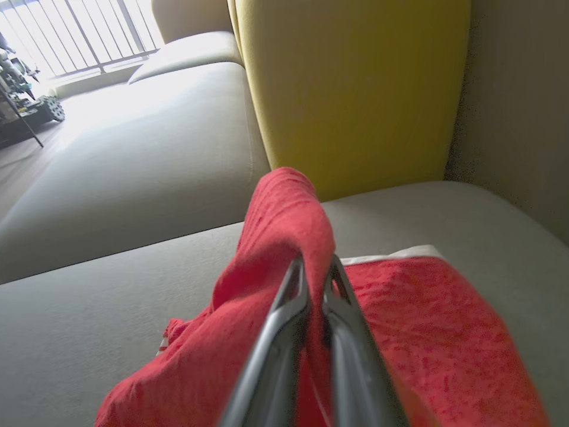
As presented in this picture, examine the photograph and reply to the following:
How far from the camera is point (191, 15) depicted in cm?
215.5

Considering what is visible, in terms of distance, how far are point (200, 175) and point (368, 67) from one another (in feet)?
1.148

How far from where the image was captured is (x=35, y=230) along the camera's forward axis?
0.558m

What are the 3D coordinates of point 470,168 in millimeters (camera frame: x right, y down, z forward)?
(293, -71, 439)

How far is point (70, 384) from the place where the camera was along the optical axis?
25.8cm

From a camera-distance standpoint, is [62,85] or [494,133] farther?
[62,85]

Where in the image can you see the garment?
(287, 237)

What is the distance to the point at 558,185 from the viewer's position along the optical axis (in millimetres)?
324

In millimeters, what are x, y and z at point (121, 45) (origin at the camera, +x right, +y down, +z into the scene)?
(-1661, -1717, 3113)

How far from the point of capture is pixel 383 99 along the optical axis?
0.398m

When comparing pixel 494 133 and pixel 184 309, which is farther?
pixel 494 133

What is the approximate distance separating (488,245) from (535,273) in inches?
1.85

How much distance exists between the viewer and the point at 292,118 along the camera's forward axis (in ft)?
1.398

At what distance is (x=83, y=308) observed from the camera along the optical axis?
1.067 feet

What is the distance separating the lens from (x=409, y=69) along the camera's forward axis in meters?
0.374

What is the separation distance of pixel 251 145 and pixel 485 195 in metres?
0.452

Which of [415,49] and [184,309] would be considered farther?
[415,49]

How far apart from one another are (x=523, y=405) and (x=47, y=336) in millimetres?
401
